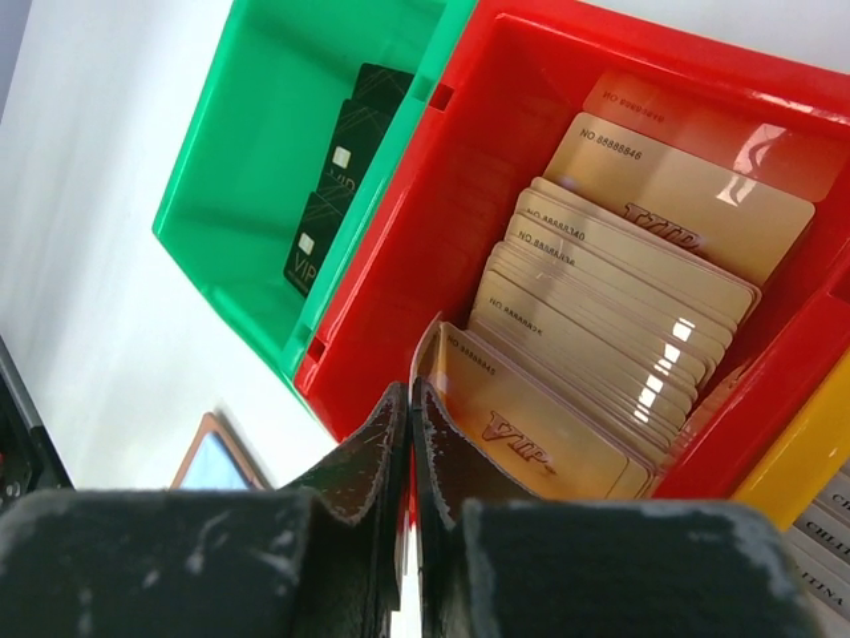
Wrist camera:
The camera sees the gold credit card located at column 739, row 222 at a depth of 6.3 inches.
The span of the gold credit card located at column 739, row 222 from edge to edge is 1.1 inches.
The longest visible dimension of the gold credit card located at column 739, row 222 is 3.2 inches.
The gold credit card located at column 739, row 222 and the green bin located at column 290, row 56 sit about 7.7 inches from each other.
